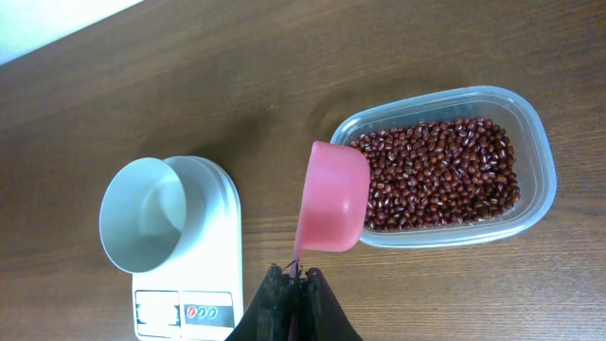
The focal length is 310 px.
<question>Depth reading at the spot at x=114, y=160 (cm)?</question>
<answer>46.9 cm</answer>
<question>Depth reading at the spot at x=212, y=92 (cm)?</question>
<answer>42.4 cm</answer>
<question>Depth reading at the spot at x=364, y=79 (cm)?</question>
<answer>35.0 cm</answer>
